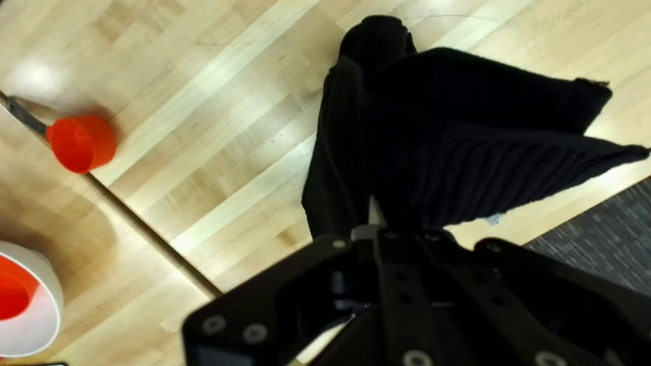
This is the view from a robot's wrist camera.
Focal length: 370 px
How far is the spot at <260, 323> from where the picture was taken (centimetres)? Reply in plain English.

The z-distance from the camera to the spot at <260, 323> is 8.8 centimetres.

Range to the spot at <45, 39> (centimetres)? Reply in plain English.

The camera depth at the spot at <45, 39> is 40.0 centimetres.

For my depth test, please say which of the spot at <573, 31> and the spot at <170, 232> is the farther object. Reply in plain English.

Of the spot at <573, 31> and the spot at <170, 232>, the more remote from the camera is the spot at <170, 232>.

